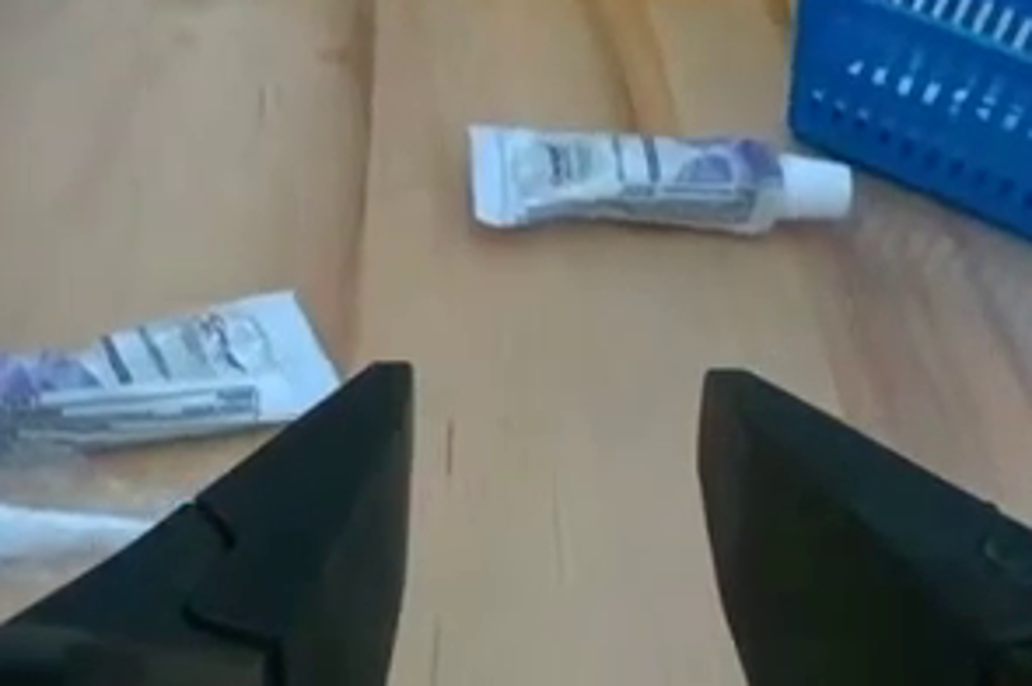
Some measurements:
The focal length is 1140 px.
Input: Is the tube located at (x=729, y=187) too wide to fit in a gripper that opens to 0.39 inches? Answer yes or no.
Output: Yes.
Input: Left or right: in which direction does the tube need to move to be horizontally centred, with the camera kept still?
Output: left
